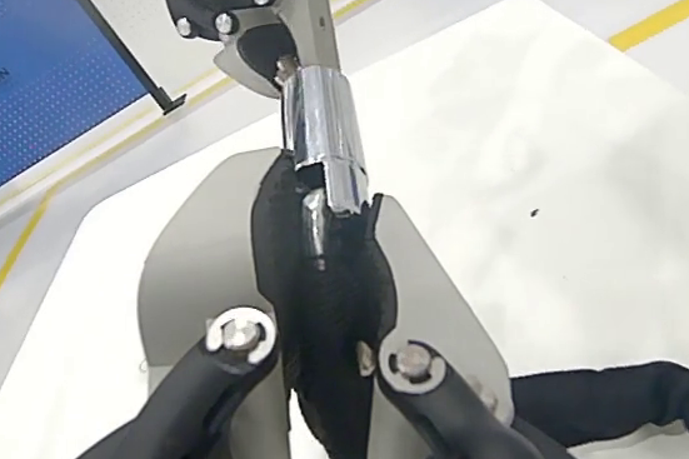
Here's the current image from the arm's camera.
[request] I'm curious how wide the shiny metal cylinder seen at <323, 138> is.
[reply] roughly 1.6 centimeters
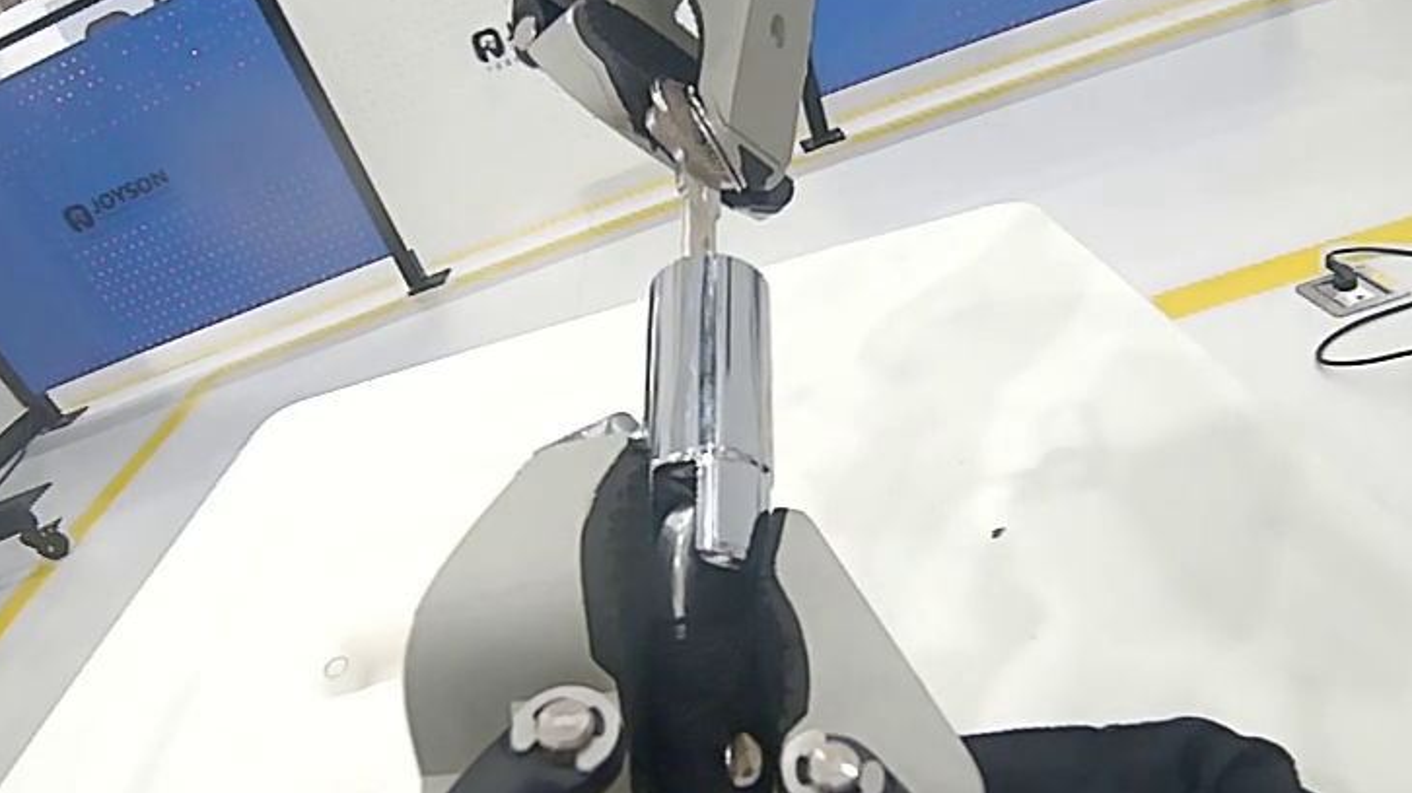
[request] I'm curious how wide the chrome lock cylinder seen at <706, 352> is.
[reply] roughly 1.7 centimeters
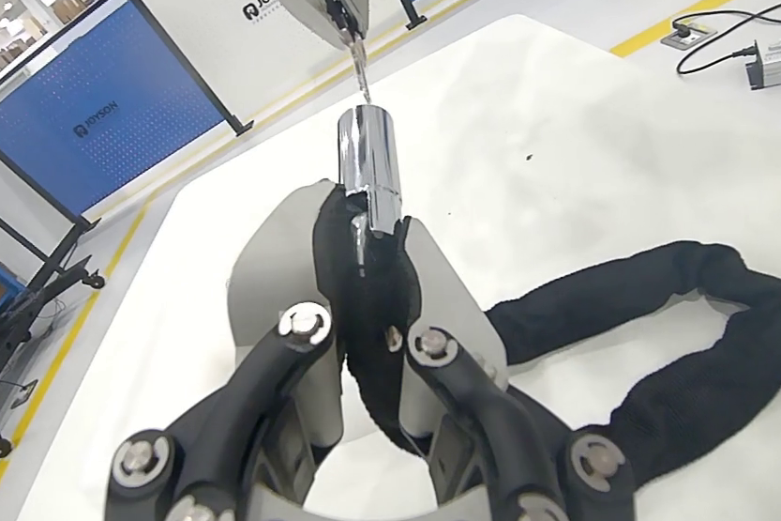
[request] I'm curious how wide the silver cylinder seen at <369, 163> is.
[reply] roughly 1.7 centimeters
